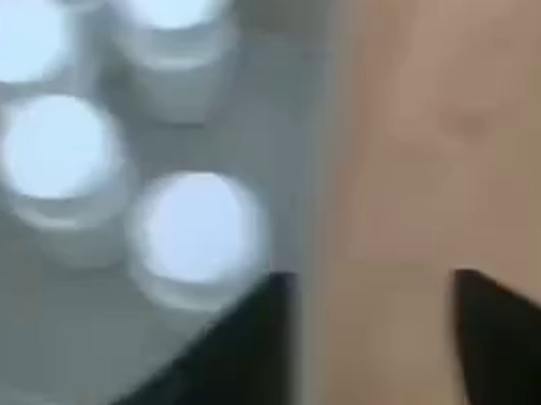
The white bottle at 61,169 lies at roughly 197 millimeters from the camera.
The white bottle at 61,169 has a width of 41 millimeters.
